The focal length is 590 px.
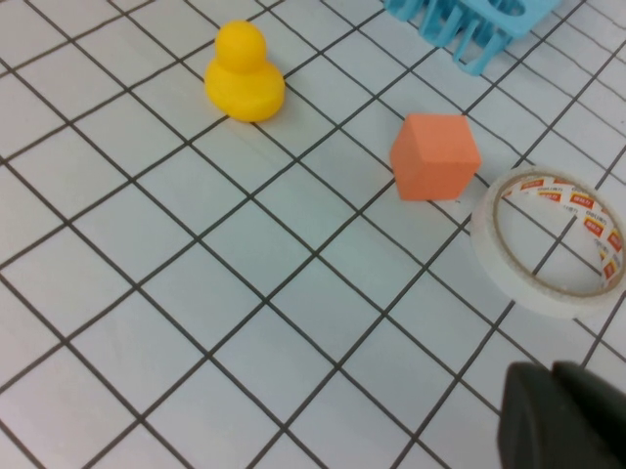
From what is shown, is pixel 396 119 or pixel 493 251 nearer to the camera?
pixel 493 251

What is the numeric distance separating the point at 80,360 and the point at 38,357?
18mm

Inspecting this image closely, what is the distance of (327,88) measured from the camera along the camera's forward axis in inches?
15.17

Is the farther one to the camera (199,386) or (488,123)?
(488,123)

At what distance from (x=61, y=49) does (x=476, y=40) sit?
0.285 m

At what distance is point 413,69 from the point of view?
0.413 meters

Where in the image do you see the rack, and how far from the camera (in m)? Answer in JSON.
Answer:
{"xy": [478, 29], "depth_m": 0.426}

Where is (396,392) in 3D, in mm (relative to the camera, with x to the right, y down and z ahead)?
(45, 75, 292)

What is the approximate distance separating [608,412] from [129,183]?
27.1 cm

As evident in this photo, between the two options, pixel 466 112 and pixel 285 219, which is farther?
pixel 466 112

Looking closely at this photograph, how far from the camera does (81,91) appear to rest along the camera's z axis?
0.338 meters

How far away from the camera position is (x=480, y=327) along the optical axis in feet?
1.055

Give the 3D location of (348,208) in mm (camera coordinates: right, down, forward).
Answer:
(25, -19, 341)

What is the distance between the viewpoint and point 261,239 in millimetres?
318

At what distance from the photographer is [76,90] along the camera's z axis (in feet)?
1.108

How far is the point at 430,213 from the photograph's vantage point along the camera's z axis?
352 millimetres

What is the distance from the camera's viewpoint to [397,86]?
0.402 meters

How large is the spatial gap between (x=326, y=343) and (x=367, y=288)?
0.133 ft
